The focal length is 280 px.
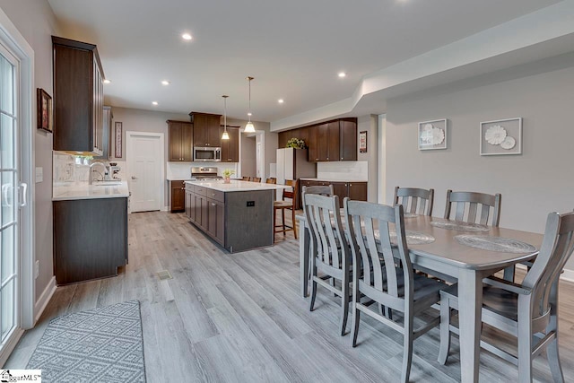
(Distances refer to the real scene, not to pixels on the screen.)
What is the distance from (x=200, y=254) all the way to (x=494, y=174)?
396 centimetres

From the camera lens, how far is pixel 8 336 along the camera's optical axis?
1.75 metres

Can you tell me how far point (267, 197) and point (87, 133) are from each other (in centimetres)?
229

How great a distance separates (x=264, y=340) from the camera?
192cm

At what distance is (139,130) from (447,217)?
7.00 meters

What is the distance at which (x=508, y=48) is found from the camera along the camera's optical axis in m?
2.83

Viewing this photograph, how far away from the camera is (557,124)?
2.99 metres

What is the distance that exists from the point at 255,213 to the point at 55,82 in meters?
2.61

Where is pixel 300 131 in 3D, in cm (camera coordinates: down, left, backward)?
(-176, -38, -815)

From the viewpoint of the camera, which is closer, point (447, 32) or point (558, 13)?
point (558, 13)

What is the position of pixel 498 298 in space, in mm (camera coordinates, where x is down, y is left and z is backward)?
(600, -1186, -1566)

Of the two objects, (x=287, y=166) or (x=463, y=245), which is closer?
(x=463, y=245)

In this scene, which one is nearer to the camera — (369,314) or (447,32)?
(369,314)

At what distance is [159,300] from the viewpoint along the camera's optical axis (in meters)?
2.50

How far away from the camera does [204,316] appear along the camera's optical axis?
7.36 ft

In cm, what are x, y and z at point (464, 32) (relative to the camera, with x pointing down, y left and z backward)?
(-173, -193, -304)

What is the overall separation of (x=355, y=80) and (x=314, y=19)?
2.08 meters

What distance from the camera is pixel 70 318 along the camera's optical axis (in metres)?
2.16

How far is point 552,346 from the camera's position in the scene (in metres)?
1.51

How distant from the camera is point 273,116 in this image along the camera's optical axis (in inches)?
307

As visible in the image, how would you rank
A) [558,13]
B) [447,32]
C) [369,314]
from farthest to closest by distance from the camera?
[447,32] → [558,13] → [369,314]

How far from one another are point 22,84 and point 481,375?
3453 millimetres

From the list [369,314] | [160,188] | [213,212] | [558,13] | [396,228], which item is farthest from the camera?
[160,188]
